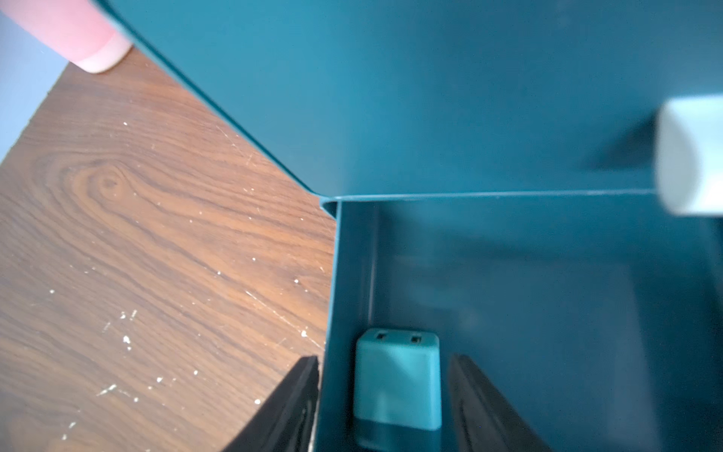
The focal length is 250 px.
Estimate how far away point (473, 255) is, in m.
0.15
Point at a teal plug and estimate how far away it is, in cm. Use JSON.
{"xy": [396, 385], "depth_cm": 11.7}
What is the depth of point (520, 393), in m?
0.13
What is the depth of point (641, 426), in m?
0.12
